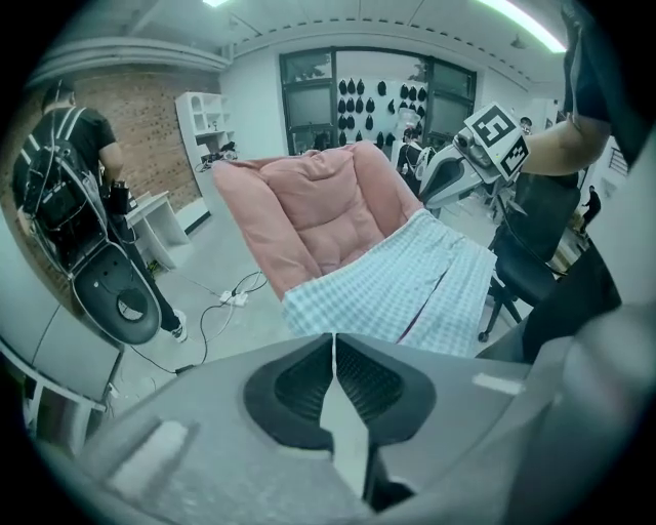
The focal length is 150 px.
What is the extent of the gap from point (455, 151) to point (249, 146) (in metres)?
3.31

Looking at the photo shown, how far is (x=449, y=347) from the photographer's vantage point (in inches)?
9.93

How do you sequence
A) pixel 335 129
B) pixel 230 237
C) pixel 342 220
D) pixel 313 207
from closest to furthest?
pixel 313 207 < pixel 342 220 < pixel 230 237 < pixel 335 129

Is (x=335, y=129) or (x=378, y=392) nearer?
(x=378, y=392)

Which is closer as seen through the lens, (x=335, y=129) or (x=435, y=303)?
(x=435, y=303)

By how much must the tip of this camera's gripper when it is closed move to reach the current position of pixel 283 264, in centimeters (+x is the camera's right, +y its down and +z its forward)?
(-9.4, -4.0, 16.5)

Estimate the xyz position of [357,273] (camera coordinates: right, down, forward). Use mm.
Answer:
(70, 44, 408)

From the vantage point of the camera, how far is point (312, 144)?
2.55 m

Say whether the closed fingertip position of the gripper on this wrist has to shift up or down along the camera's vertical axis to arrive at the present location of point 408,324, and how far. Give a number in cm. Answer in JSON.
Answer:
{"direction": "down", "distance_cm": 9.6}

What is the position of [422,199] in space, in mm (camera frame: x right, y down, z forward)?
(161, -101, 239)

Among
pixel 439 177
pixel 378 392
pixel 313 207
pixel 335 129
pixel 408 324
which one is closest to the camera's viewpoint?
pixel 378 392

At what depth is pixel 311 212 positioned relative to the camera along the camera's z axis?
1.444ft

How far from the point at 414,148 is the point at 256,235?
2156 millimetres

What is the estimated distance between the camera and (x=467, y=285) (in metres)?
0.36

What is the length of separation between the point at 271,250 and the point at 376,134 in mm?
3189

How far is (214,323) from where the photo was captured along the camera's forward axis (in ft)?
2.85

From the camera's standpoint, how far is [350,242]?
1.806 feet

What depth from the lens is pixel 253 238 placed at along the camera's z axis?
26.5cm

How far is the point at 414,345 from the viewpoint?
0.828ft

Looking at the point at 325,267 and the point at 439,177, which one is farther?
the point at 325,267

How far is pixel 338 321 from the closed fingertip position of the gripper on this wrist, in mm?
174

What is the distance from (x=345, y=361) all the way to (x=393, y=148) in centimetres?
291.9

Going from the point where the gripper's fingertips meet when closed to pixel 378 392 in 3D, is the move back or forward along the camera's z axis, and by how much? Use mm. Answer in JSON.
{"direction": "back", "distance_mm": 44}

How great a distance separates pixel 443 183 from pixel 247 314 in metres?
1.16

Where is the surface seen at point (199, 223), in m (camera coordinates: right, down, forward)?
(-2.088, -0.539, 1.997)

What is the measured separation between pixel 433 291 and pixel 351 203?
1.317ft

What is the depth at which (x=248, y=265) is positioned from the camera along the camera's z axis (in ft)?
4.21
